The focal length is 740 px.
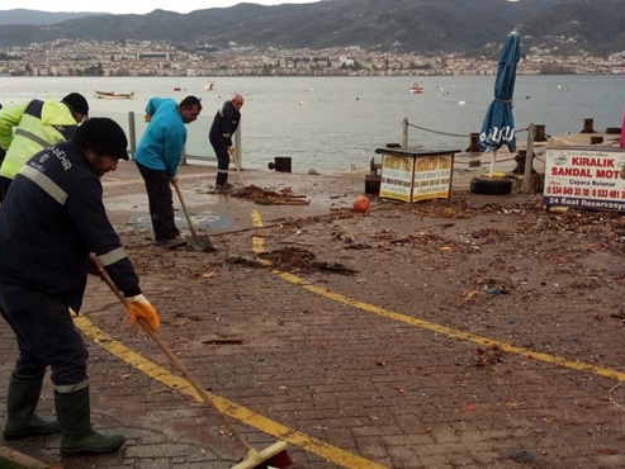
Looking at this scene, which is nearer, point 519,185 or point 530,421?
point 530,421

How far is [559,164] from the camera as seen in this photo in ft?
39.7

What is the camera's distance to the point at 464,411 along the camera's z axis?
481 centimetres

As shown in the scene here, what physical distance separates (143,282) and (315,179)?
9259 millimetres

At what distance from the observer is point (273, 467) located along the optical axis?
3.92 meters

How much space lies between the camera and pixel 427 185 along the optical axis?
42.6 feet

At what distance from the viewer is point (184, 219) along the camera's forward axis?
11.3 meters

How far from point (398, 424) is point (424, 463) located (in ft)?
1.66

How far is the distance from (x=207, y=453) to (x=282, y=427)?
53 cm

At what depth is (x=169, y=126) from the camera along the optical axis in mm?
9092

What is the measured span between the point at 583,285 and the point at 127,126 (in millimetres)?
14998

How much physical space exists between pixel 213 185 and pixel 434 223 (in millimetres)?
5567

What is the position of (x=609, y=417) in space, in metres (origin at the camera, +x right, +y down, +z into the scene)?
(1.90, 1.17, 4.73)

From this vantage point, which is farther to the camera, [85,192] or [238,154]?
[238,154]

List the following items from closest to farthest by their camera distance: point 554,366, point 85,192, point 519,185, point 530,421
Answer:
point 85,192, point 530,421, point 554,366, point 519,185

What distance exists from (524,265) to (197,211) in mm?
5634

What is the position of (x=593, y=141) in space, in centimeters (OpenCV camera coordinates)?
(1067, -353, 2798)

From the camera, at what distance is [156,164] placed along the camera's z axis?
9210mm

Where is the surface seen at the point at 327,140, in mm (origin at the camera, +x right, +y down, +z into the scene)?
(1013, -6289, 49275)

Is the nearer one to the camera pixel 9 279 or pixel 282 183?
pixel 9 279

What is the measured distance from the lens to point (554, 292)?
759 centimetres

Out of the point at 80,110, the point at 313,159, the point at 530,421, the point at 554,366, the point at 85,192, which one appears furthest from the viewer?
the point at 313,159

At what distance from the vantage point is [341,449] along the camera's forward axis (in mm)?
4307
